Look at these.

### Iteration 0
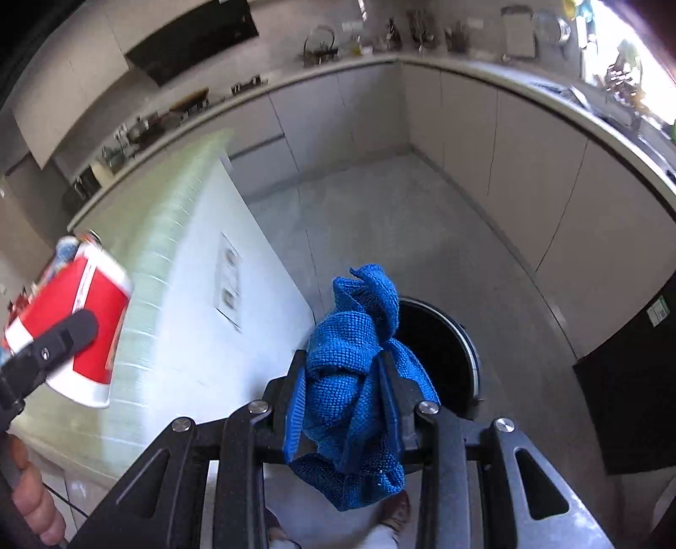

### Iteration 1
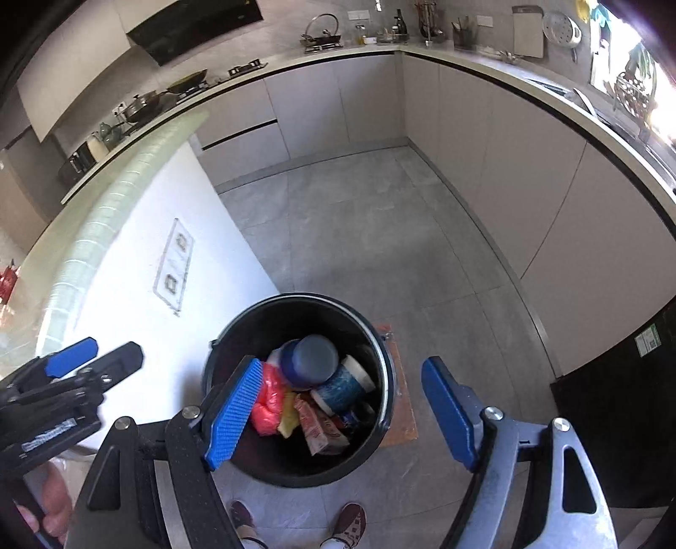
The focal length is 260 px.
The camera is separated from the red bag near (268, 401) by 34.4cm.
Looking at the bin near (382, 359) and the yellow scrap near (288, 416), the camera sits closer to the bin.
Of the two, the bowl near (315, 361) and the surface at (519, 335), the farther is the surface at (519, 335).
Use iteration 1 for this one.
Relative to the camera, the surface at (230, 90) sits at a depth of 113.8cm.
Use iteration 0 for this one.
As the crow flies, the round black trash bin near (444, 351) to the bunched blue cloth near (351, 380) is 27.1cm.
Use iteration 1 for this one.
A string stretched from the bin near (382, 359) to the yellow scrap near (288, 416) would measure 19.7cm.
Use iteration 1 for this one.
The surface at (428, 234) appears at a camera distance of 122.7cm.
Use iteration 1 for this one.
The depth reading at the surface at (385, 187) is 147.5cm.
